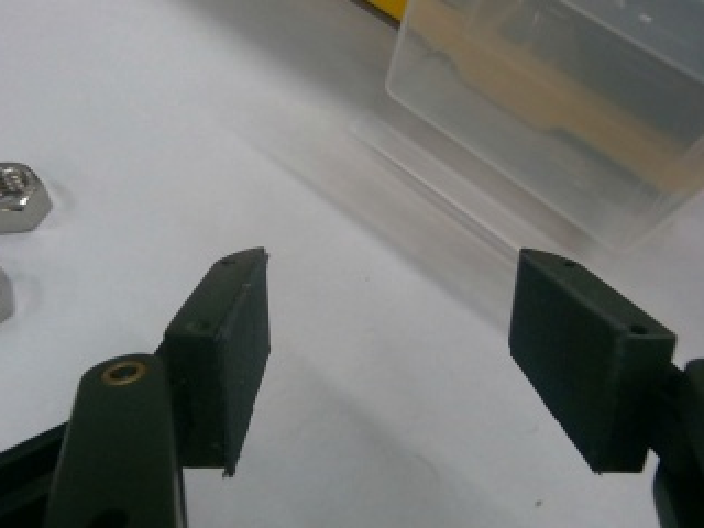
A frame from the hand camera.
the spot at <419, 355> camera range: 16.1cm
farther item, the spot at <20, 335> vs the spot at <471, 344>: the spot at <471, 344>
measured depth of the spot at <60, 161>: 17.5cm
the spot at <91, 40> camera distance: 21.4cm
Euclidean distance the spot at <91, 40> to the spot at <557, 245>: 22.5cm
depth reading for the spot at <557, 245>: 20.1cm
